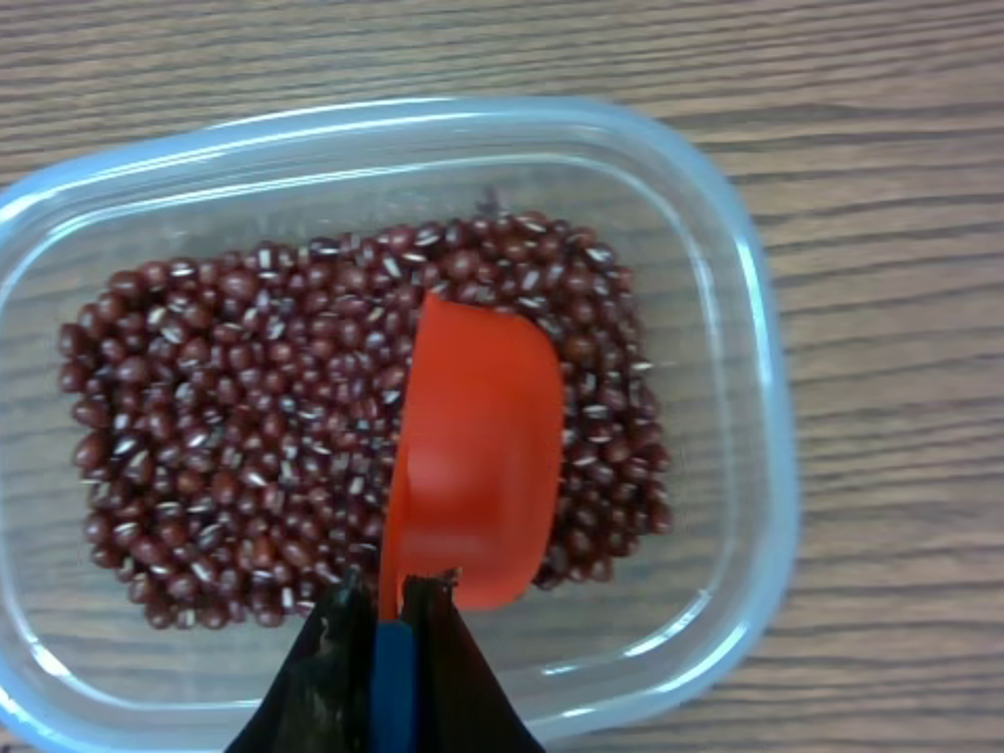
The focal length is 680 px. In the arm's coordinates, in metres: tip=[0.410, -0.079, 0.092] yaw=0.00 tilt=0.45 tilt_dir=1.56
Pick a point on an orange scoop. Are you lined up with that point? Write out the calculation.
Orange scoop: at (480, 442)
Spot straight below the gripper: (404, 581)
Gap right in the image ≈ 0.012 m
Gap up in the image ≈ 0.024 m
Image right, in the arm's axes = (cos(yaw), sin(yaw)) = (cos(0.00), sin(0.00)) = (1.000, 0.000)
Image up, in the arm's axes = (-sin(yaw), cos(yaw)) = (0.000, 1.000)
Move = gap right · image right + gap up · image up = 0.012 · (1.000, 0.000) + 0.024 · (0.000, 1.000) = (0.012, 0.024) m
Goal = tip + move = (0.410, -0.079) + (0.012, 0.024) = (0.422, -0.055) m
Distance to move = √(0.012² + 0.024²) = 0.027 m
Lined up (within 0.02 m)? 0.027 ≥ 0.02, so no
